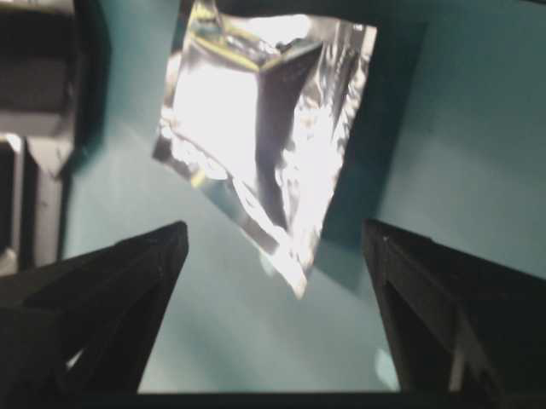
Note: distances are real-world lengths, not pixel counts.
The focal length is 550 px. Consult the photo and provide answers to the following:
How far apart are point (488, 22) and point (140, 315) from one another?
0.498 ft

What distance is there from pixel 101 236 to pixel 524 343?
1.526 feet

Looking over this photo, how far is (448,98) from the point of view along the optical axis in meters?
0.206

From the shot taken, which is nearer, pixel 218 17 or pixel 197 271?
pixel 218 17

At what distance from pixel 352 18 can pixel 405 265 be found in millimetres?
155

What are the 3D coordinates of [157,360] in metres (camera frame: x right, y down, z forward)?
(-0.085, 0.113, 0.421)

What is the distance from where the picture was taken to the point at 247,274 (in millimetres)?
317

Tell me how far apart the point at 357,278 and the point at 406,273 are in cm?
12.5

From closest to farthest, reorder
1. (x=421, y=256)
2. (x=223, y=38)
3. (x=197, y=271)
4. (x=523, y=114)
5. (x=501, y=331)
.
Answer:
(x=501, y=331), (x=421, y=256), (x=523, y=114), (x=223, y=38), (x=197, y=271)

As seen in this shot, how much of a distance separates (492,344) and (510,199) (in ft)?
0.380

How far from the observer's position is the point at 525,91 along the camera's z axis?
18.2cm

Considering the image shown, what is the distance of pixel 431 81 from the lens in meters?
0.212

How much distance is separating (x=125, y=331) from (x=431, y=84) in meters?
0.148

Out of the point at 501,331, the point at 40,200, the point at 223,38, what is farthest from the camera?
the point at 40,200

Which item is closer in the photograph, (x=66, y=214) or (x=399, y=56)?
(x=399, y=56)

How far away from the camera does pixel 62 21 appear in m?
0.488

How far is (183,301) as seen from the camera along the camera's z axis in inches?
15.04

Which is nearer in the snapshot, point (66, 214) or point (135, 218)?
point (135, 218)

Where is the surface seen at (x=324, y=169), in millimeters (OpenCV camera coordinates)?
(25, -19, 248)

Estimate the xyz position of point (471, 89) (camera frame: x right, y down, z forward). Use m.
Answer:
(0.072, -0.044, 0.198)

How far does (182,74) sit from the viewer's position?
1.110ft

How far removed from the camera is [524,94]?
0.600ft

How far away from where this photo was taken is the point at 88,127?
1.678 ft
